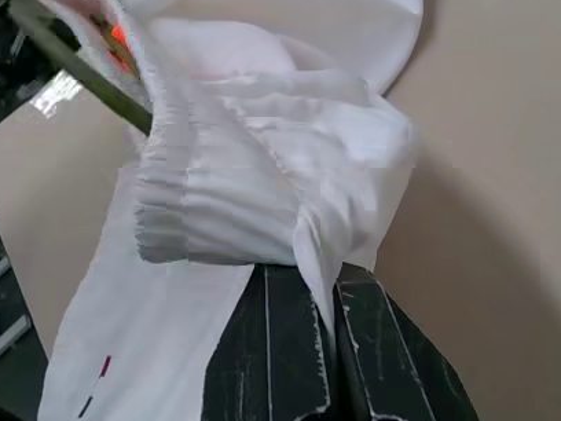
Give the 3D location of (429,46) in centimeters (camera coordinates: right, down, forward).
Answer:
(9.0, -9.9, 33.3)

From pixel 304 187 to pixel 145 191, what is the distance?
2.6cm

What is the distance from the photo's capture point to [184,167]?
8.6 cm

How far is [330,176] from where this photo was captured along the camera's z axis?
97mm

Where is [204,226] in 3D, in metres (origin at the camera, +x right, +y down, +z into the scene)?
(-0.012, 0.002, 0.083)

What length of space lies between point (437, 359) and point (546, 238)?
6.61 inches

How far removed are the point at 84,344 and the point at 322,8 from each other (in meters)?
0.222

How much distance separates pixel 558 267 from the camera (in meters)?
0.200

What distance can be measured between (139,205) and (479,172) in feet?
0.647

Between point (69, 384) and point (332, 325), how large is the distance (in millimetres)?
236

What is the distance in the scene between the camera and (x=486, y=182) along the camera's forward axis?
0.241m

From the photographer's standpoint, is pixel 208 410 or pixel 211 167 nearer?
pixel 208 410

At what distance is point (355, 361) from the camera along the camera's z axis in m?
0.062

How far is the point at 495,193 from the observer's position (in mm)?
235

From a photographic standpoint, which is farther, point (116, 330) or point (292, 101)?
point (116, 330)

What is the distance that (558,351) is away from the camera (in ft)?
0.599

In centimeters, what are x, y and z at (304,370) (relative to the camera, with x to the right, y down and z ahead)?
(0.3, 1.8, 6.0)

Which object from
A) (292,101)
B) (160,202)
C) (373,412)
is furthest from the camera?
(292,101)

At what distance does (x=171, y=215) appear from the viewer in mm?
83

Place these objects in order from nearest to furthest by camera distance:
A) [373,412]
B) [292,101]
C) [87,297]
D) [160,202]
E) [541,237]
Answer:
[373,412], [160,202], [292,101], [541,237], [87,297]

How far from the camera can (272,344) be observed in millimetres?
63

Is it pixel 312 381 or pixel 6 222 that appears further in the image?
pixel 6 222

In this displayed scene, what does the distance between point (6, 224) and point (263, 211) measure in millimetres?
469
